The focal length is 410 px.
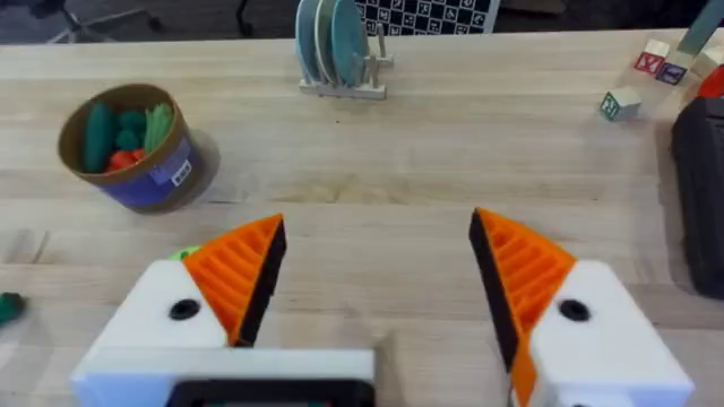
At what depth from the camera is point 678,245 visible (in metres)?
0.453

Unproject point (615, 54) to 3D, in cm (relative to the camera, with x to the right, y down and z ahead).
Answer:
(36.7, -21.1, 60.9)

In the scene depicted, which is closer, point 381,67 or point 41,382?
point 41,382

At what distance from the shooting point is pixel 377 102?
595 millimetres

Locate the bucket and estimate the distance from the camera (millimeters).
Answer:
(131, 145), 500 millimeters

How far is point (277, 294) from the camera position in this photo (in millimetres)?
458

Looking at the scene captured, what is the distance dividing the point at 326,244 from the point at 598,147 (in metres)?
0.366

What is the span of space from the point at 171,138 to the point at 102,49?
15.54 inches

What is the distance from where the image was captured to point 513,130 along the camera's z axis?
1.809 feet

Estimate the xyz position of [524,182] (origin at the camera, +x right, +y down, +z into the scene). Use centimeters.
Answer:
(19.3, -1.9, 50.9)

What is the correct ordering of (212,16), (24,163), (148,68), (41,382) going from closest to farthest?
(41,382), (24,163), (148,68), (212,16)

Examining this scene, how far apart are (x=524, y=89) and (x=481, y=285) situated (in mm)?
302

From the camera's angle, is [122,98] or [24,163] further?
[24,163]

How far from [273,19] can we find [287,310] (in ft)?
6.659

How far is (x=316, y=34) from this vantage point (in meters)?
0.527

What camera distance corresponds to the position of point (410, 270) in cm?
46.2

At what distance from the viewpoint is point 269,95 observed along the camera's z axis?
2.033 feet

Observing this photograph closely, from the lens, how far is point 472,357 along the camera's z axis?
0.410m
